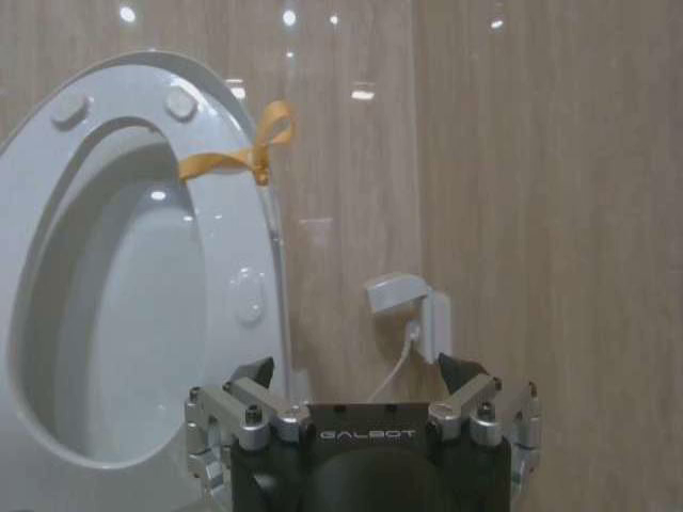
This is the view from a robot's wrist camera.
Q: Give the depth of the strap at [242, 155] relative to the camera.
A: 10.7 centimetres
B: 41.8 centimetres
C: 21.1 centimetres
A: B
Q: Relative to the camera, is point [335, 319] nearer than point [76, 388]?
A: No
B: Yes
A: A
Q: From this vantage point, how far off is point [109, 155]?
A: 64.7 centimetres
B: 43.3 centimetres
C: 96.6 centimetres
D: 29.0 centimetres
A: B
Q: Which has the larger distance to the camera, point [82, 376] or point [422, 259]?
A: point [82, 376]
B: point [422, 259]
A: B
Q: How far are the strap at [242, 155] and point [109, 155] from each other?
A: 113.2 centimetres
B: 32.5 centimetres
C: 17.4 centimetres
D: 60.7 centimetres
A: C
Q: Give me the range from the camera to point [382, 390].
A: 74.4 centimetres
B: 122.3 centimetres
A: A
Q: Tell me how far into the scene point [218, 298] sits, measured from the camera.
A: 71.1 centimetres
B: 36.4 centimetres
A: B
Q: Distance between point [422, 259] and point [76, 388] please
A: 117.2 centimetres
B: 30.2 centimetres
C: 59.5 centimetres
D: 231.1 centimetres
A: C
